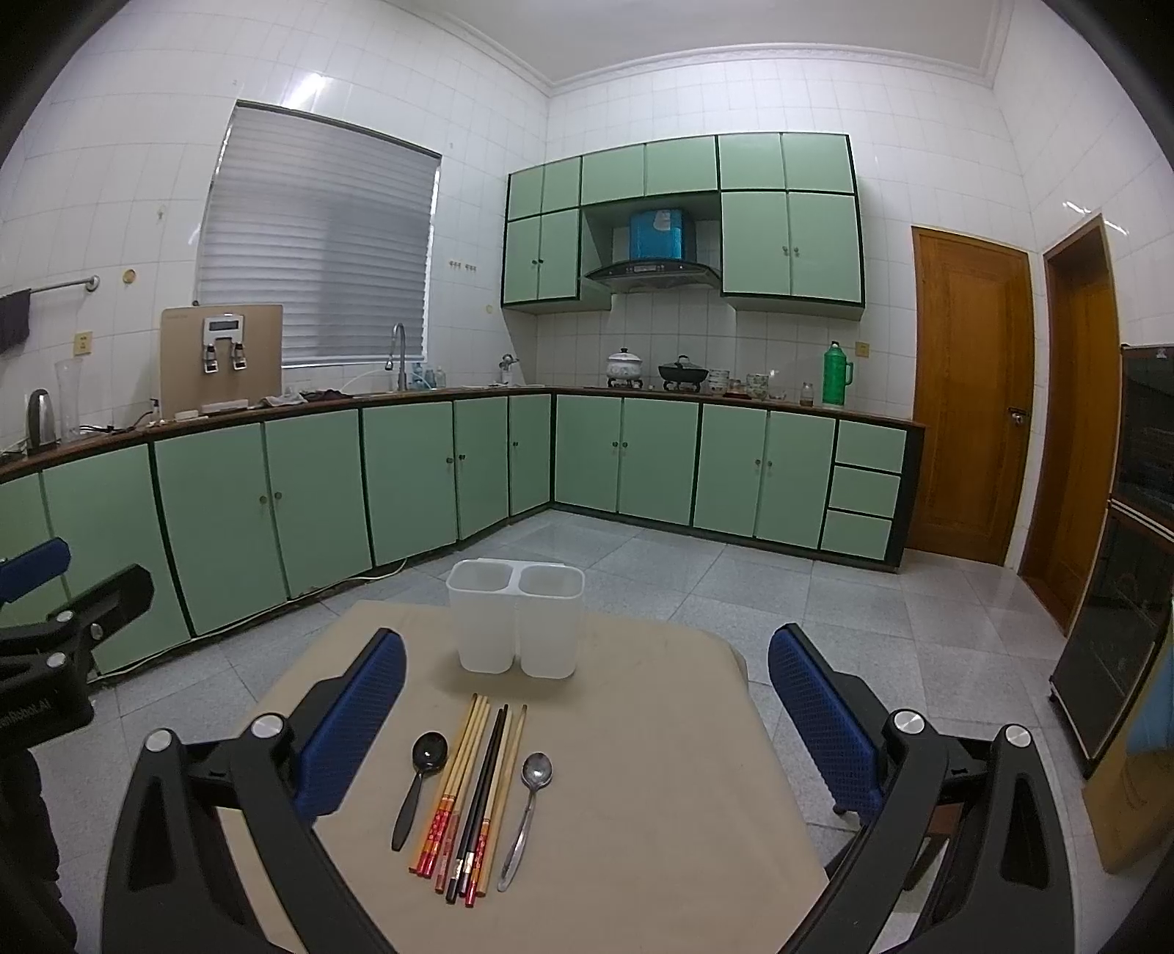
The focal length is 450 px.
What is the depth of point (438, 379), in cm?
253.0
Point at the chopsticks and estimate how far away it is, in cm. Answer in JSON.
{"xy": [469, 792], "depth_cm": 33.1}
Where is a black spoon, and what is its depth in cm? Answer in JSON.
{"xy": [424, 767], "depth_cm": 34.6}
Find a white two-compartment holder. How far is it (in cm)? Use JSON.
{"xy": [515, 618], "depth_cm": 48.2}
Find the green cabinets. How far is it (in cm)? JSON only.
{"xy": [412, 483], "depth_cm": 189.2}
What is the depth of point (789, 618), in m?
1.604
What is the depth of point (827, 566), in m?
2.082
